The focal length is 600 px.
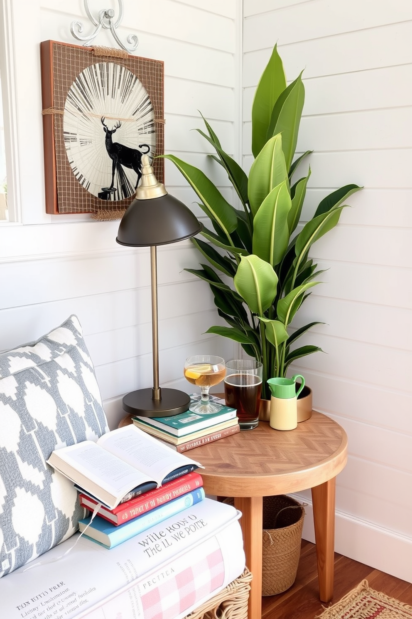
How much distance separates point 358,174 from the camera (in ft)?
6.85

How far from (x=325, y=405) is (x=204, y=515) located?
997 millimetres

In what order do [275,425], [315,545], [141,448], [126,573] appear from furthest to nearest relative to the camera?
[315,545] → [275,425] → [141,448] → [126,573]

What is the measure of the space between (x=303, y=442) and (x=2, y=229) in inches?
43.4

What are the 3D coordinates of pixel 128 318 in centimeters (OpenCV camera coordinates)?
(-27, 3, 211)

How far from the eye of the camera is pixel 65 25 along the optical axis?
1789 mm

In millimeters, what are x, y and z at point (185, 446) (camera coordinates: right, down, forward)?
(-62, 405, 1767)

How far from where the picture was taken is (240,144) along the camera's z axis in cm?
244

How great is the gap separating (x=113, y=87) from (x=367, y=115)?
854mm

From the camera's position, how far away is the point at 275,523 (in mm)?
2242

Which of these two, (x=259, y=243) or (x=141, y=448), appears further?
(x=259, y=243)

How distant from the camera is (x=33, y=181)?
1.76 metres

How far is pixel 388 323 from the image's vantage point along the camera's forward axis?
2088mm

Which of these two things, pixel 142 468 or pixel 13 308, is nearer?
pixel 142 468

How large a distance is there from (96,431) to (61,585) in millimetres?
422

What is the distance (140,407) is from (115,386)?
23cm

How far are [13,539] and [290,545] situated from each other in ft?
3.58

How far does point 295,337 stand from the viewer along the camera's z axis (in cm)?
223

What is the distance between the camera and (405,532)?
2.14 m

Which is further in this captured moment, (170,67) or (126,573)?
(170,67)

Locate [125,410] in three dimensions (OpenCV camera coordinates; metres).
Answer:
(-0.27, 0.34, 1.98)

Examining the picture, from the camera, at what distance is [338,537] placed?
2.32 metres

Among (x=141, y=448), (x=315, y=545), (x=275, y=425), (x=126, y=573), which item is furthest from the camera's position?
(x=315, y=545)
